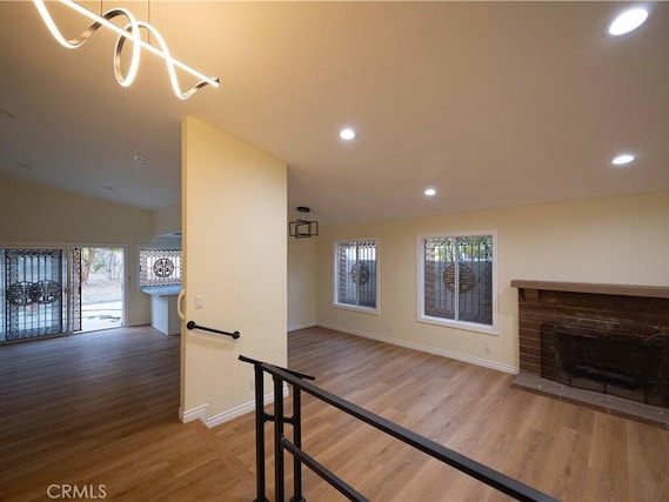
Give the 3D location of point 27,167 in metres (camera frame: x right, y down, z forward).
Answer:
(-4.83, -1.31, 4.17)

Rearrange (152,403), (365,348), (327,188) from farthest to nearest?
1. (365,348)
2. (327,188)
3. (152,403)

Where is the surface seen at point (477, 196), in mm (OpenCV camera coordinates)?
(1915, -731, 3950)

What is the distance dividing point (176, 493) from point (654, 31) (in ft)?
11.8

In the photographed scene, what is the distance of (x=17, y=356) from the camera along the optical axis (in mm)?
4267

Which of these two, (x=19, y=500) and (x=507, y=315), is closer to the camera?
(x=19, y=500)

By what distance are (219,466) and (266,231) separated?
6.66 ft

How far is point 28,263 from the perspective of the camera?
5153 millimetres

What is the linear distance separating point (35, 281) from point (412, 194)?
720 centimetres

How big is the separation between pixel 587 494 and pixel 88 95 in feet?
15.9

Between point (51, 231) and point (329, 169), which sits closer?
point (329, 169)

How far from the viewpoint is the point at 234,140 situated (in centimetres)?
272

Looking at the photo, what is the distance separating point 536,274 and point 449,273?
120 centimetres

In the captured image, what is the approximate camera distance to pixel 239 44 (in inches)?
65.0

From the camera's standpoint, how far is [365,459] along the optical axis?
2.32 metres

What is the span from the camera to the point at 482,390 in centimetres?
362

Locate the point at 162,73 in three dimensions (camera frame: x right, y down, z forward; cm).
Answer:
(-121, -125, 193)

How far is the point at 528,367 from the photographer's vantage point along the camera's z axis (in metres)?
4.01

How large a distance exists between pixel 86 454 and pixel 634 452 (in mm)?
4391

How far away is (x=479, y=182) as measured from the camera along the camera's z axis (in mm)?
3491

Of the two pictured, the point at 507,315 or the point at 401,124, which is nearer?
the point at 401,124

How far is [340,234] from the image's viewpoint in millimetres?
6385

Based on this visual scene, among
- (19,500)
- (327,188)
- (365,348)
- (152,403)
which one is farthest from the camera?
(365,348)
